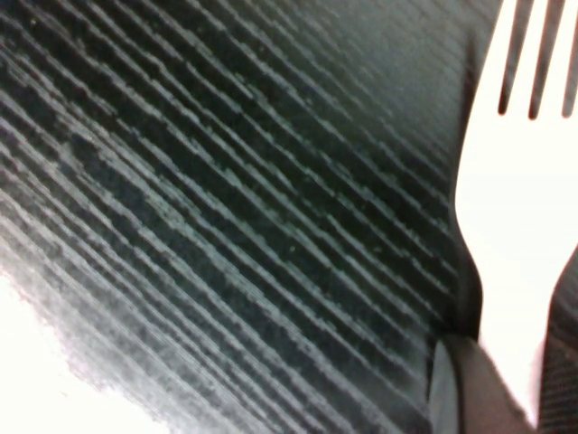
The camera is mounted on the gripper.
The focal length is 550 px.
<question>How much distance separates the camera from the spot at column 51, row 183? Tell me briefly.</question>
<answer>The spot at column 51, row 183 is at a depth of 12.2 cm.</answer>
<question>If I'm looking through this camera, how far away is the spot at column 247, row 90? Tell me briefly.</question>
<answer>From the viewpoint of this photo, the spot at column 247, row 90 is 11.9 cm away.</answer>
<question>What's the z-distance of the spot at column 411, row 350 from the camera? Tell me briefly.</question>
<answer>The distance between the lens and the spot at column 411, row 350 is 12.6 cm.</answer>
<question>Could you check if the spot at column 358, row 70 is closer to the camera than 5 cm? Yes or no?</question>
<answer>No</answer>
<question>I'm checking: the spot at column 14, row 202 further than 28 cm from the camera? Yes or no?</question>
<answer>No</answer>
